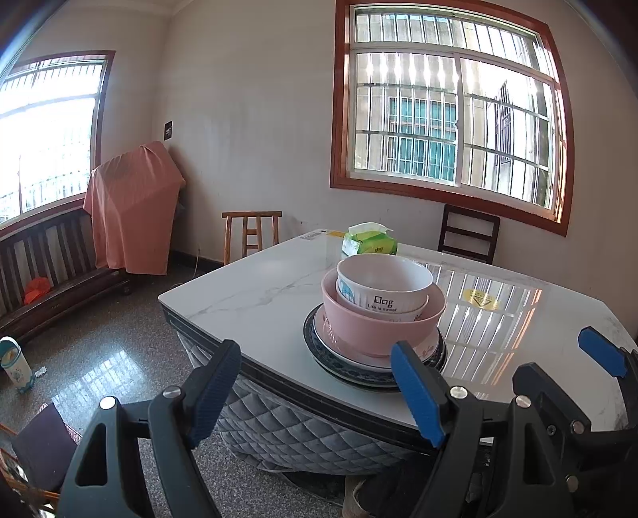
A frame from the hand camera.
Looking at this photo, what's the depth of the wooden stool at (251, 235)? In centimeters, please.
approx. 164.9 centimeters
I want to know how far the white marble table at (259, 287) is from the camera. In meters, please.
approx. 0.502 meters
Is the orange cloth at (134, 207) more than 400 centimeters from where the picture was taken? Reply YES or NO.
NO
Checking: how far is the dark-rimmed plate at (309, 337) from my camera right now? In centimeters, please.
approx. 30.7 centimeters
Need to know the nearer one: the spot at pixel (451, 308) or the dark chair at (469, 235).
the spot at pixel (451, 308)
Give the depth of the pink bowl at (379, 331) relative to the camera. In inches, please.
approx. 8.9 inches
